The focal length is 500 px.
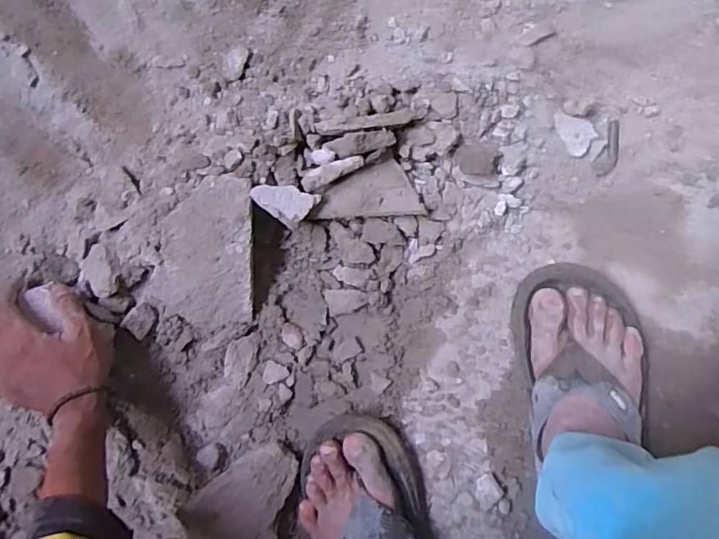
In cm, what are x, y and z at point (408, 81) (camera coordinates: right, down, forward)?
(4.4, -17.4, 44.9)

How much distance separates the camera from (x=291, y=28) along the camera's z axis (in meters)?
0.464

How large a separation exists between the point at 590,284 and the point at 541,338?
0.227ft

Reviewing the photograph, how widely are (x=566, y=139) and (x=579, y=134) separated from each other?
14 millimetres

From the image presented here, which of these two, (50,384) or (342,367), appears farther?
(342,367)

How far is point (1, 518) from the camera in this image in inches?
22.10

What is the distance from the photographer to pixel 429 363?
0.533 metres

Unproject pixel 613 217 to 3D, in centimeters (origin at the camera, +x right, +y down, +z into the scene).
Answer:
(24.4, -5.4, 50.2)

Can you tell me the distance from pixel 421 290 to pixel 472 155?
0.469 ft

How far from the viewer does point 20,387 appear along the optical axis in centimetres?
45.9

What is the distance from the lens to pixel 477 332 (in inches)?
20.77

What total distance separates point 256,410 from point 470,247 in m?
0.273

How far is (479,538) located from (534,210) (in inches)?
13.35

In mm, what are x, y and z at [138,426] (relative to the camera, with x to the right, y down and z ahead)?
(-236, 163, 547)

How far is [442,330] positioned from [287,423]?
7.40 inches

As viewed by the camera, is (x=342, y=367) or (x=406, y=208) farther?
(x=342, y=367)

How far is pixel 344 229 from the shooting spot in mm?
490

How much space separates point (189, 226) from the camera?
0.459 m

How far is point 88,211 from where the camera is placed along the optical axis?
1.547 ft

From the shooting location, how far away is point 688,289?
1.675 feet

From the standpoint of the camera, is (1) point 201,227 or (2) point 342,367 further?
(2) point 342,367
